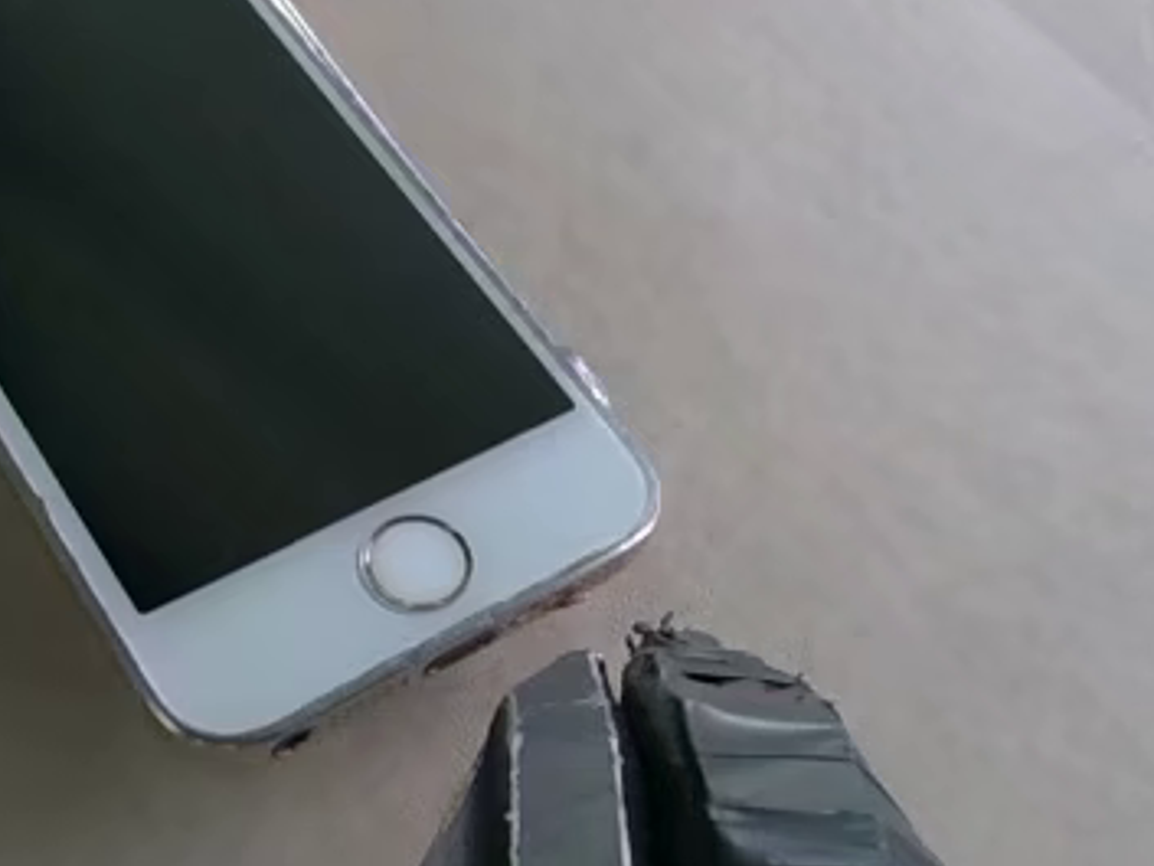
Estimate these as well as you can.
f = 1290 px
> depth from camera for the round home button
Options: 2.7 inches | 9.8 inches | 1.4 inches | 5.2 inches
5.2 inches
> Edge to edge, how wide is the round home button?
0.4 inches
